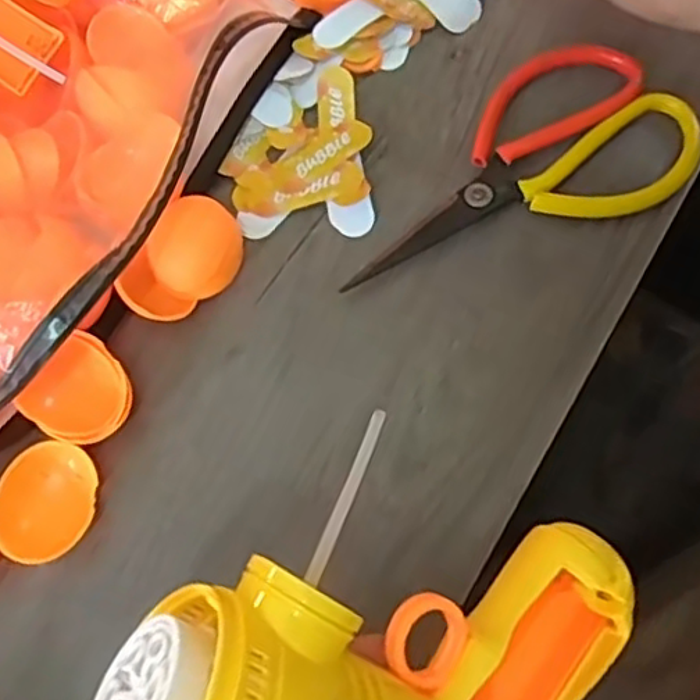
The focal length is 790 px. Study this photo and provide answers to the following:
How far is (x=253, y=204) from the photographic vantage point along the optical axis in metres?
0.351

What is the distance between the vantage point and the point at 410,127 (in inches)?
14.28

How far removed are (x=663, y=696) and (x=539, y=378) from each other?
0.408 feet

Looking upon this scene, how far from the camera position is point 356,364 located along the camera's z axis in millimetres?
322

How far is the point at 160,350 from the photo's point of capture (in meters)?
0.328

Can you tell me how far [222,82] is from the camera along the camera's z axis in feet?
1.157

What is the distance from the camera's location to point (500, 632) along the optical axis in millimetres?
233

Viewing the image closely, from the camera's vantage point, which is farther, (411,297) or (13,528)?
(411,297)

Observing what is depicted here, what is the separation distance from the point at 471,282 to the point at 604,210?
0.068 m

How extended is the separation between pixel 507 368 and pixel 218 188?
0.491 feet

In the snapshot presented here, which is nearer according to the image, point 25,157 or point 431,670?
point 431,670

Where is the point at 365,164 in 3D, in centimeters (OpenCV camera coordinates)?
(0.7, -8.5, 35.6)

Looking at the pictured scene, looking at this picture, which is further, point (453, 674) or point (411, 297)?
point (411, 297)

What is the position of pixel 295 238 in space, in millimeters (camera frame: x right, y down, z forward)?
(-24, -49, 347)

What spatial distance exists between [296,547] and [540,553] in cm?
9.3

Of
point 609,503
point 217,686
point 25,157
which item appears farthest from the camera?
point 609,503

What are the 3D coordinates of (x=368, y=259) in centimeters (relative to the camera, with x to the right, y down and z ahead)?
(0.8, -4.0, 34.2)

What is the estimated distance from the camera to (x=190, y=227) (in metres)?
0.331

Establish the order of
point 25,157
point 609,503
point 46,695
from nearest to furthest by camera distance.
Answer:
1. point 46,695
2. point 25,157
3. point 609,503

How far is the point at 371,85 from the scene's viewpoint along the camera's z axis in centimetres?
37.3

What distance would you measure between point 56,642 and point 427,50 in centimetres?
30.0

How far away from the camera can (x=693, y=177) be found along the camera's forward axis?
13.65 inches

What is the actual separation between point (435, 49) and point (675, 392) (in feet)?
0.780
